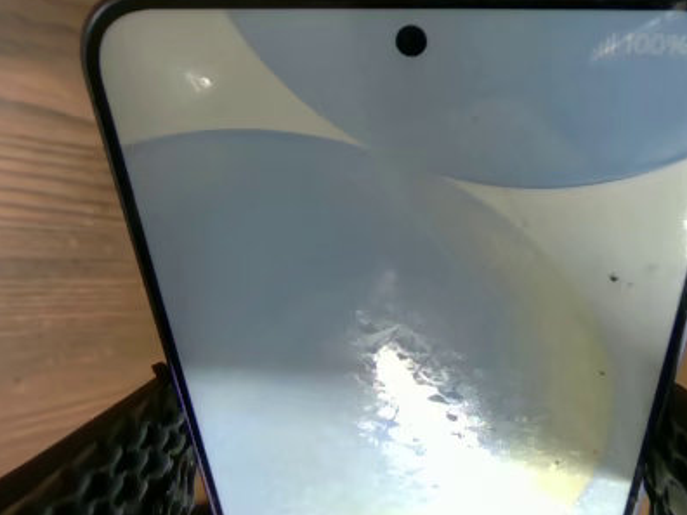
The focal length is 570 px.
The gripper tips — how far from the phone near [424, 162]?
It's 0.048 metres.

